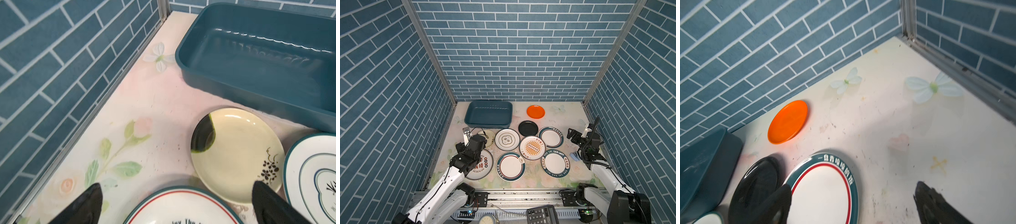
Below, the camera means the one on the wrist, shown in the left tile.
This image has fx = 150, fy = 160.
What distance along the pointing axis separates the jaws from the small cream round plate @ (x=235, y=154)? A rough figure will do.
That'd be 139 mm.
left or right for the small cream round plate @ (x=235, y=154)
The small cream round plate @ (x=235, y=154)? right.
